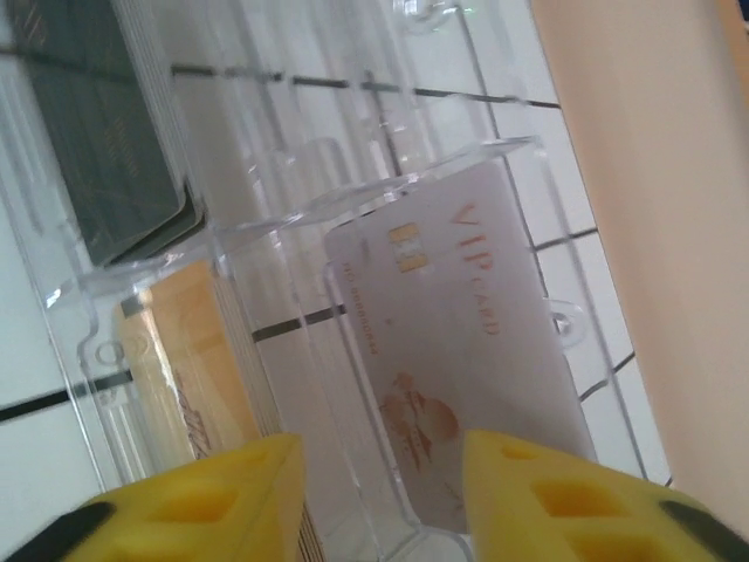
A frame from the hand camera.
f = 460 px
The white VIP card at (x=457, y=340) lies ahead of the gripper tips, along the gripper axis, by 2.7 cm.
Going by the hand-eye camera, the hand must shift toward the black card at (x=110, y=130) up.
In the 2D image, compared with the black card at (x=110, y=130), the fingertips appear lower.
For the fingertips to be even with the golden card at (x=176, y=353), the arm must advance 2.8 cm.
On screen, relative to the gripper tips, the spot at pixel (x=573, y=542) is lower.
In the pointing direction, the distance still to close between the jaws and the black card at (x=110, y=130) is 4.7 cm.
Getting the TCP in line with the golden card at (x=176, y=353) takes 5.2 cm left and 0.6 cm up.
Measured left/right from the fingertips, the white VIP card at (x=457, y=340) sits 1.8 cm right.
